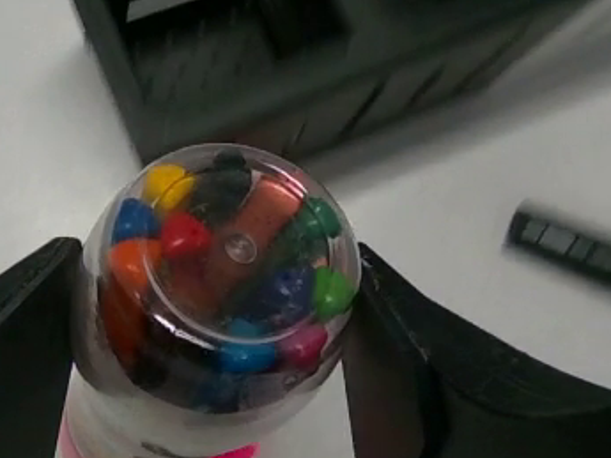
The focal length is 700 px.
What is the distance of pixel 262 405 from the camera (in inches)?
4.63

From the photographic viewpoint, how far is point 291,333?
11.3 centimetres

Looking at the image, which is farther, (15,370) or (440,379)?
(15,370)

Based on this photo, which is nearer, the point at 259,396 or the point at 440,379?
the point at 440,379

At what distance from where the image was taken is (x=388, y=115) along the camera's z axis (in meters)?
0.339

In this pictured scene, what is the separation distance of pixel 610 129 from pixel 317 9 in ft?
0.689

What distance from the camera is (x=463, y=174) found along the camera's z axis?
14.88 inches

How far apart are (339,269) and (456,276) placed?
25.7 centimetres

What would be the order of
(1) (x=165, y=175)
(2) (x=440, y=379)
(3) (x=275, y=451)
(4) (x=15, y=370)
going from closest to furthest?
(2) (x=440, y=379), (4) (x=15, y=370), (1) (x=165, y=175), (3) (x=275, y=451)

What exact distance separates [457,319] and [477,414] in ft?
0.125

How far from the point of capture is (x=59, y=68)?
0.352m

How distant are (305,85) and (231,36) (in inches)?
5.48

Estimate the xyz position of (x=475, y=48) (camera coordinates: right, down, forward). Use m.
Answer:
(0.064, -0.069, 0.268)

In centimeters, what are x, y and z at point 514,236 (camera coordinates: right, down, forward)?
(10.5, 0.3, 36.7)

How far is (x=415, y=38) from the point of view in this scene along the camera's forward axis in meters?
0.245

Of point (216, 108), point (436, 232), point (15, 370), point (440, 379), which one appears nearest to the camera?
point (440, 379)

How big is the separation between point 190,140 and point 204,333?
130mm

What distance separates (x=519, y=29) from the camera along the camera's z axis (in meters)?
0.269

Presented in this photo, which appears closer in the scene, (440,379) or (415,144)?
(440,379)

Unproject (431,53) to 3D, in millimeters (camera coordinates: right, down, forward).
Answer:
(45, -63, 250)

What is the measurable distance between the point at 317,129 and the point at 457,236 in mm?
116

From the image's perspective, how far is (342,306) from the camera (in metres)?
0.120

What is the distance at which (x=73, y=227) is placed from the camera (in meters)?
0.342
